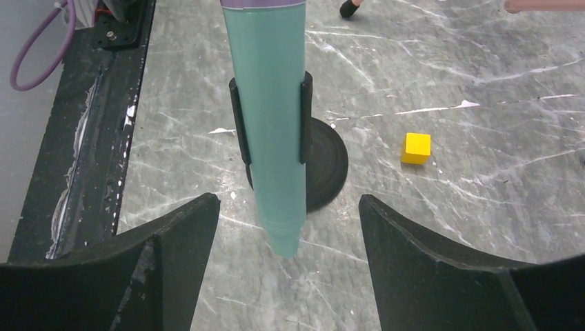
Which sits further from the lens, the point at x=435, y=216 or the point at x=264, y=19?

The point at x=435, y=216.

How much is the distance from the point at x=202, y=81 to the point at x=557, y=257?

Around 44.7 centimetres.

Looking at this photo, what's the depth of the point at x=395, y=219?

Around 10.7 centimetres.

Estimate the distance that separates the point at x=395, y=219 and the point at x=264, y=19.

Around 8.8 centimetres.

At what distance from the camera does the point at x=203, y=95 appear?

Around 39.6 centimetres.

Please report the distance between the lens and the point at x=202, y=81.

Around 40.6 centimetres.

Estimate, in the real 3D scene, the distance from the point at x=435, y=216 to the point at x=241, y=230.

Around 20.4 centimetres.

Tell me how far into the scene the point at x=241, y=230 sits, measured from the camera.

Around 32.2 centimetres.

